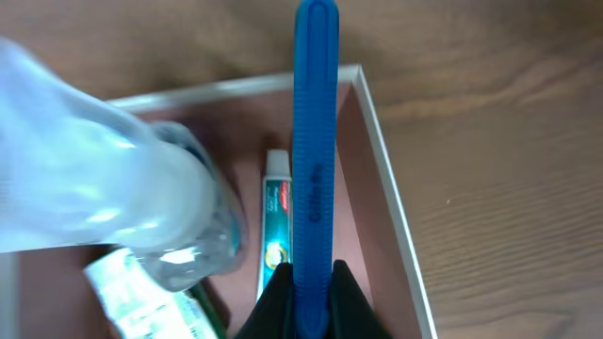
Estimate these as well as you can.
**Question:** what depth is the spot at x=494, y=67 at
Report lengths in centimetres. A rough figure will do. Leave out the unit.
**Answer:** 28

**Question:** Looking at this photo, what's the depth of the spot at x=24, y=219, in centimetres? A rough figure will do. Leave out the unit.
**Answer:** 7

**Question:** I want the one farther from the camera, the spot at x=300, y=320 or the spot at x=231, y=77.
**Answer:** spot at x=231, y=77

